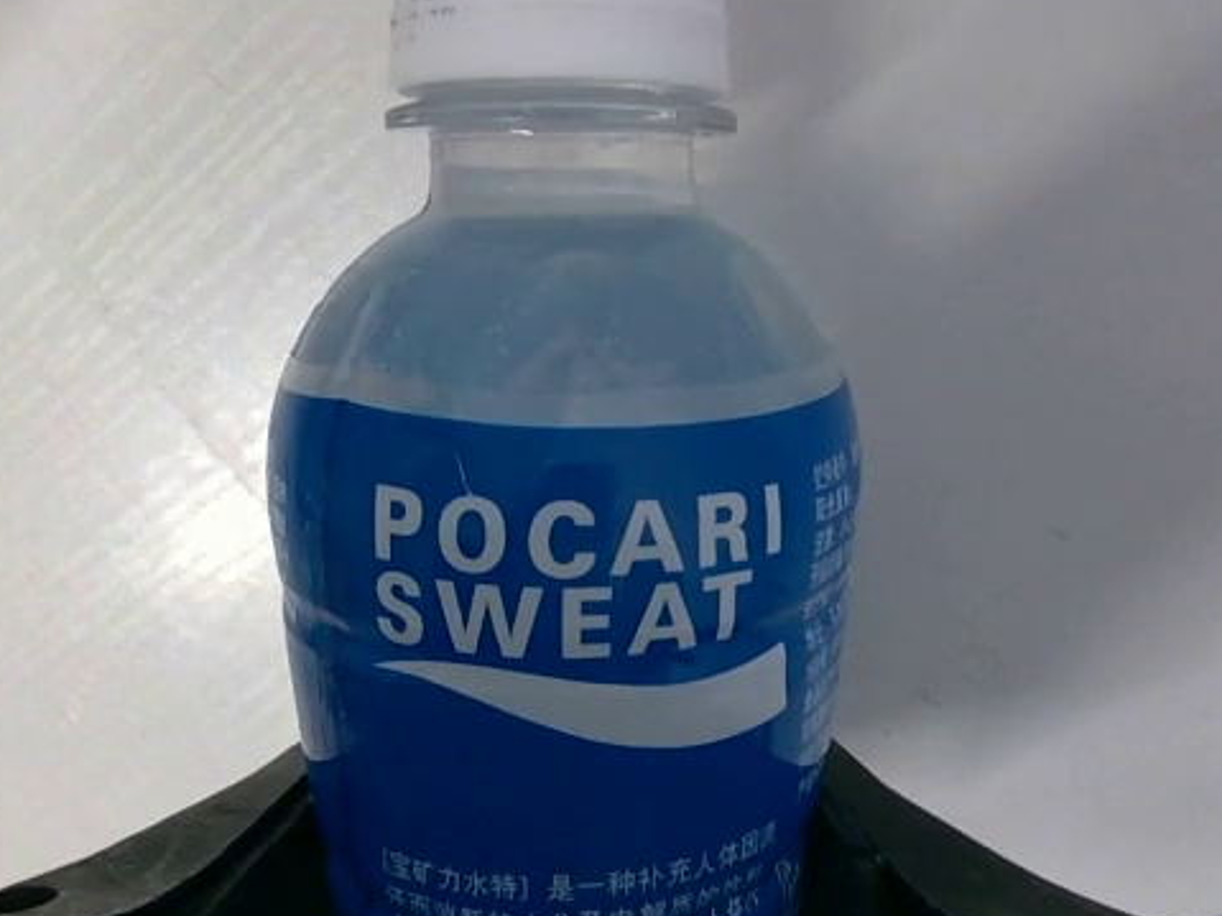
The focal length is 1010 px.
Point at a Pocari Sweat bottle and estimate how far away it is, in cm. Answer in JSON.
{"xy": [570, 455], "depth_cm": 7.8}
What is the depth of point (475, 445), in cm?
7.8
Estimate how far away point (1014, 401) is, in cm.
12.7
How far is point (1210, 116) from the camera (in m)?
0.113
